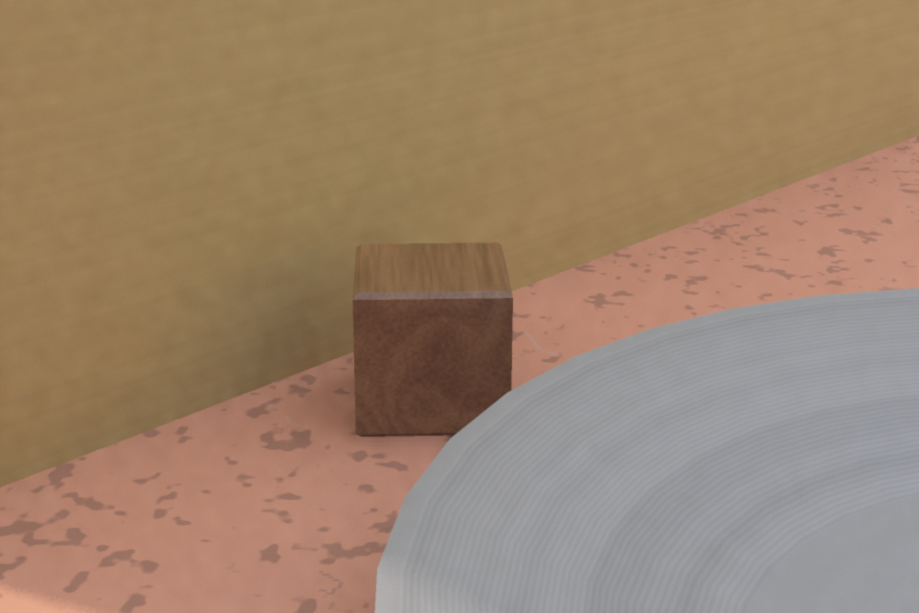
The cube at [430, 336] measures 3.0 centimeters across.
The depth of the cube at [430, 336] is 27.9 centimeters.
